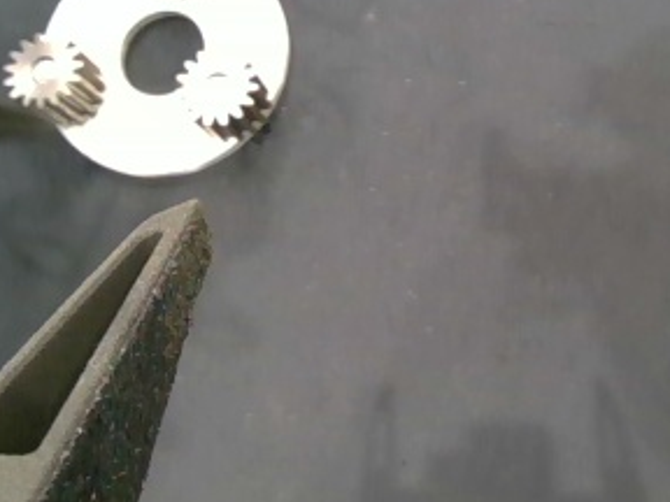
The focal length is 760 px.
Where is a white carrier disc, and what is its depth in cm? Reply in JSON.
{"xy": [170, 61], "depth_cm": 41.6}
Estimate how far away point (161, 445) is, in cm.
37.7
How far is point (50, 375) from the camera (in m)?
0.088
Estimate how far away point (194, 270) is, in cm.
11.8
